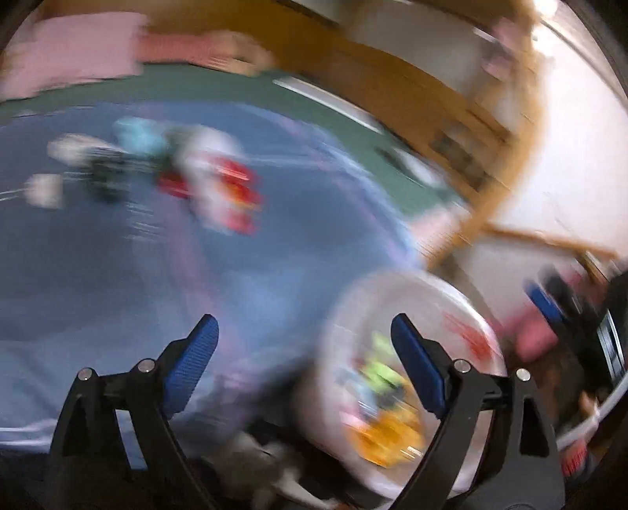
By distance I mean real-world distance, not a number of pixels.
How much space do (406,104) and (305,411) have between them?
1466 millimetres

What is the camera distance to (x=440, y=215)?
2.151ft

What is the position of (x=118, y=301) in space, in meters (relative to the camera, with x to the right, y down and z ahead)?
(-0.159, 0.042, 0.158)

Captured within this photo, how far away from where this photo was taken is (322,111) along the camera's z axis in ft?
2.701

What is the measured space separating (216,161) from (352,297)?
0.661 feet

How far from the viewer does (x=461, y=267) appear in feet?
3.974

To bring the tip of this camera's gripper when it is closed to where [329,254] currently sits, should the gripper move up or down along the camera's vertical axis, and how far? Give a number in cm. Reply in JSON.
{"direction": "up", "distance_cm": 3.3}

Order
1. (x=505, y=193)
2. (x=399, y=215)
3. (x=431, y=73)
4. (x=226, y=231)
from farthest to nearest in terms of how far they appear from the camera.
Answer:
(x=431, y=73), (x=505, y=193), (x=399, y=215), (x=226, y=231)

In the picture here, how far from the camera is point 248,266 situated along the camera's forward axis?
24.5cm

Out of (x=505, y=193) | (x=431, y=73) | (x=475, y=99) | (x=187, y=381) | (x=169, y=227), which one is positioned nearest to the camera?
(x=187, y=381)

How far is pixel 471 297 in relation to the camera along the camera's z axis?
1.170 meters

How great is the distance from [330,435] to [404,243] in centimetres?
36.1

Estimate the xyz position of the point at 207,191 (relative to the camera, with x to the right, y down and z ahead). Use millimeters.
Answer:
(-100, -63, 227)

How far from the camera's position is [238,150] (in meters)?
0.380

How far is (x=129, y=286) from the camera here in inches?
6.75

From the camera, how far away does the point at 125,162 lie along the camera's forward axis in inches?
8.27

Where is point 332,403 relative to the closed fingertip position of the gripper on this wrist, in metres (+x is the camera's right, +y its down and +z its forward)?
(0.022, 0.086, 0.035)

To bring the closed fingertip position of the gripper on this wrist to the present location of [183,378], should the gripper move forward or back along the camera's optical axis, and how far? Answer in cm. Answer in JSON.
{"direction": "back", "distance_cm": 6.1}

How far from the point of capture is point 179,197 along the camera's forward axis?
261 millimetres

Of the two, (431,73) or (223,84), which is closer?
(223,84)

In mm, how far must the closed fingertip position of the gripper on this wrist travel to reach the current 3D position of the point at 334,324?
88

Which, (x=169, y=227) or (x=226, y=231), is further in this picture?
(x=226, y=231)

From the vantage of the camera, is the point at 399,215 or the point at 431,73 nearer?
the point at 399,215

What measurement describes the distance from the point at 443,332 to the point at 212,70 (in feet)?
3.796

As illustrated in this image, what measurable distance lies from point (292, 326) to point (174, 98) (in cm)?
58.7

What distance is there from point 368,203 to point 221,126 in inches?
13.14

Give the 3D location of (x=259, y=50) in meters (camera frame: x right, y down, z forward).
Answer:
(-0.218, -0.976, 0.846)
